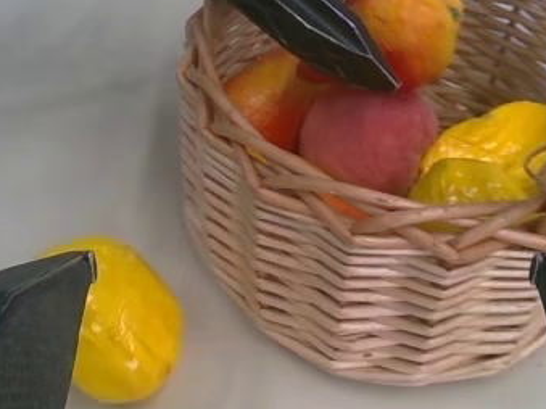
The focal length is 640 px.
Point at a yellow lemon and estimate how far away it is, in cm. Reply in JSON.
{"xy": [129, 338], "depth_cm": 23.1}
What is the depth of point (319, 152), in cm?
27.3
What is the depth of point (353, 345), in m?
0.246
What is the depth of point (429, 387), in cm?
26.7
